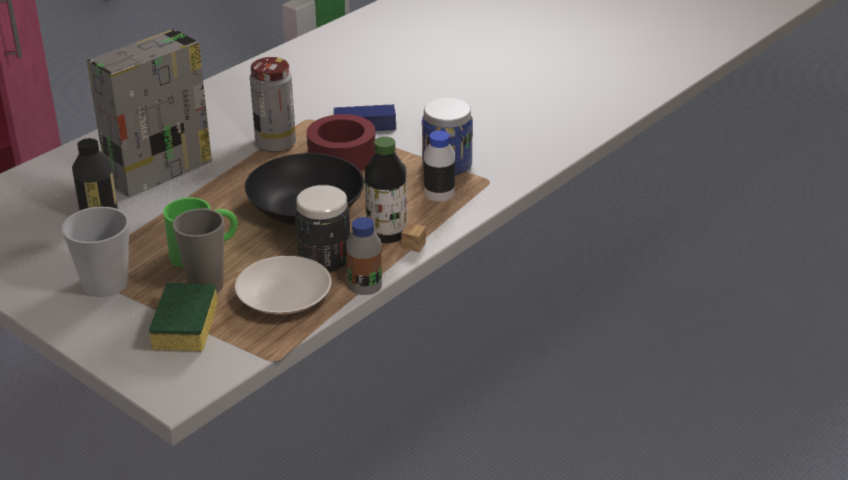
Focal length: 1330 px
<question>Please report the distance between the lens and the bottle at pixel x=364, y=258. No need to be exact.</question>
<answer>The range from the camera to the bottle at pixel x=364, y=258 is 1.8 meters.</answer>
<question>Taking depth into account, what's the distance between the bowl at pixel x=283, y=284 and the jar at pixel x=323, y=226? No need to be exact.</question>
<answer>The distance of the bowl at pixel x=283, y=284 from the jar at pixel x=323, y=226 is about 0.1 meters.</answer>
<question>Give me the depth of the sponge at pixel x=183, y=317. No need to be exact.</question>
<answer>The camera sees the sponge at pixel x=183, y=317 at a depth of 1.8 meters.</answer>
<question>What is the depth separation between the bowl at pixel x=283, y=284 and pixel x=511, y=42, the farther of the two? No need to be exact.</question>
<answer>How much farther pixel x=511, y=42 is than the bowl at pixel x=283, y=284 from the camera: 0.6 meters.</answer>
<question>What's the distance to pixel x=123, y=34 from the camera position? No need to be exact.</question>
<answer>The estimated depth of pixel x=123, y=34 from the camera is 4.2 meters.</answer>
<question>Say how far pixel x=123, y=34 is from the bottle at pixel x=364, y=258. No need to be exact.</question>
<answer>The distance of pixel x=123, y=34 from the bottle at pixel x=364, y=258 is about 2.6 meters.</answer>
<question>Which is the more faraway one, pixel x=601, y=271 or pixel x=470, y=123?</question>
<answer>Between pixel x=601, y=271 and pixel x=470, y=123, the more distant from the lens is pixel x=601, y=271.</answer>
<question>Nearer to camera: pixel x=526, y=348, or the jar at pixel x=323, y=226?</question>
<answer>Weighing pixel x=526, y=348 against the jar at pixel x=323, y=226 for camera distance, the nearer is the jar at pixel x=323, y=226.</answer>
